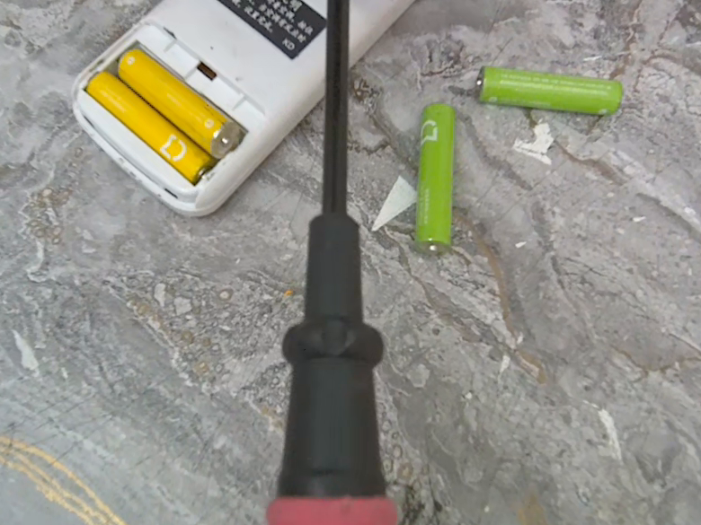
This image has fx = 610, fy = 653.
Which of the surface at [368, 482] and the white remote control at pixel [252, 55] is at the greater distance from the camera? The white remote control at pixel [252, 55]
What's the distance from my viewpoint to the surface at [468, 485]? 157 mm
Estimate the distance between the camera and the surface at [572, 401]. 166 mm
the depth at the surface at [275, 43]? 175 mm
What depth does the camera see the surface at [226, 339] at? 165 mm
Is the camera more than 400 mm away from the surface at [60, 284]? No
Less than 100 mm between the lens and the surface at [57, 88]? No
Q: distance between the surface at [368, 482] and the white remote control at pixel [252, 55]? 127 mm
